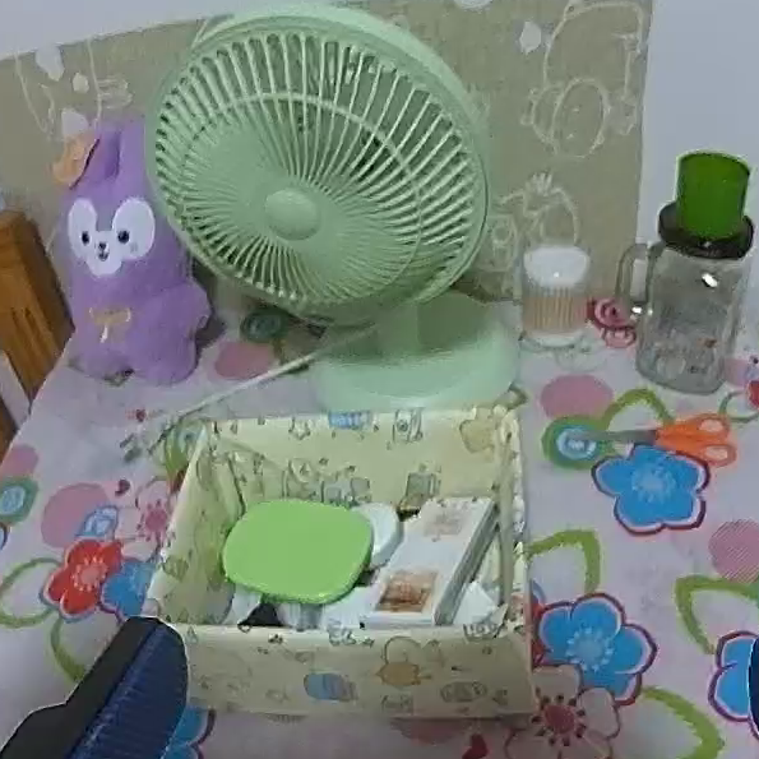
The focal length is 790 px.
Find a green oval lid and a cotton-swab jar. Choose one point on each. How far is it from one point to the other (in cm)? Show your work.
Green oval lid: at (297, 551), depth ≈ 46.1 cm
Cotton-swab jar: at (556, 296), depth ≈ 63.7 cm
Gap in the image plane ≈ 25.1 cm
Depth gap = 63.7 - 46.1 = 17.6 cm
Total distance = √(gap in the image plane² + depth gap²) = √(25.1² + 17.6²) = 30.7 cm
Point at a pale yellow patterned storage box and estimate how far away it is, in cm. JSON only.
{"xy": [346, 672], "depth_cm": 37.9}
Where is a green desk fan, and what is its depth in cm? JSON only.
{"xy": [333, 194], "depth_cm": 42.0}
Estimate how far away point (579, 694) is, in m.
0.434
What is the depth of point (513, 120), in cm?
61.8
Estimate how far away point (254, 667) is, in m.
0.382
